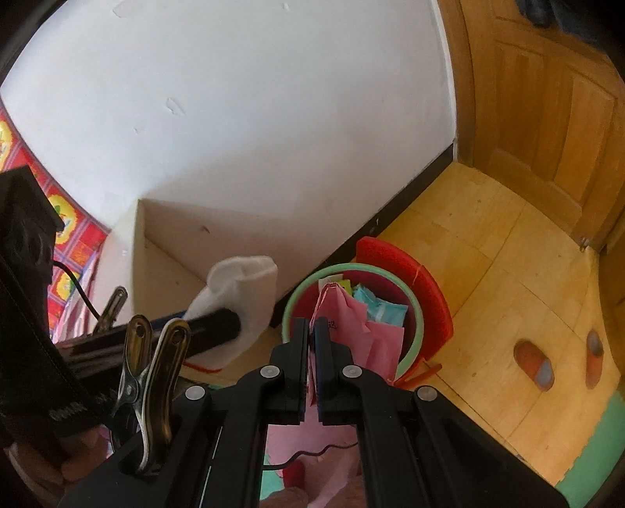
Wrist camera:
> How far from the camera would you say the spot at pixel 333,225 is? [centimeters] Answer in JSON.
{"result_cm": 88.3}
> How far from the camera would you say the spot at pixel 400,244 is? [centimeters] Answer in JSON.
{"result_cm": 102.1}
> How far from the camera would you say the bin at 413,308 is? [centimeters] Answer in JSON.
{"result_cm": 38.7}
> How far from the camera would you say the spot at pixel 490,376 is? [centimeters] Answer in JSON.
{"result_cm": 61.6}
